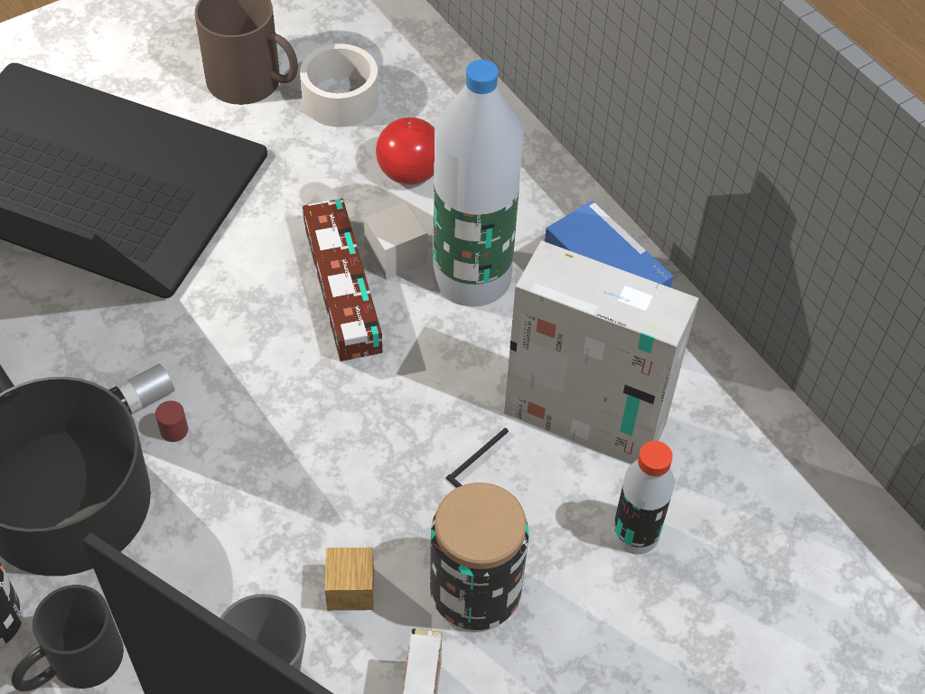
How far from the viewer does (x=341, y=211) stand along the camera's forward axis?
161.0 centimetres

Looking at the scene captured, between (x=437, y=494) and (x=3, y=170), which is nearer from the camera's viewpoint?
(x=437, y=494)

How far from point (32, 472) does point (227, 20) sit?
62.4 centimetres

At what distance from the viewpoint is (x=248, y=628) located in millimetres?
1311

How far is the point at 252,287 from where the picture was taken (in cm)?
159.4

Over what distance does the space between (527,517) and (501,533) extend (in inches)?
6.69

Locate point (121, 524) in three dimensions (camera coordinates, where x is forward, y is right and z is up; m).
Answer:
(1.373, -0.324, -0.169)

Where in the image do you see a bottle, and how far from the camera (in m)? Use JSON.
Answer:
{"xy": [476, 191], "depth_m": 1.431}

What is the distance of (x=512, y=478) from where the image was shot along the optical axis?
1.462 meters

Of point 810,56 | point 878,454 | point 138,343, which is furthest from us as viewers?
point 138,343

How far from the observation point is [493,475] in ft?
4.799

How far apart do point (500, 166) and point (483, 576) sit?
403mm

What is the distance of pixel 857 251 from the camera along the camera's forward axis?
1326 mm

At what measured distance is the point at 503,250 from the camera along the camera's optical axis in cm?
152.6

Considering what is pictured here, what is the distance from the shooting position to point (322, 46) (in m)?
1.748

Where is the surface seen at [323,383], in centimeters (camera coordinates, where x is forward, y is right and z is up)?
(152.3, -14.6, -3.9)

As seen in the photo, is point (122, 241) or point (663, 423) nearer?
point (663, 423)

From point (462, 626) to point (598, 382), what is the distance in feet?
0.871
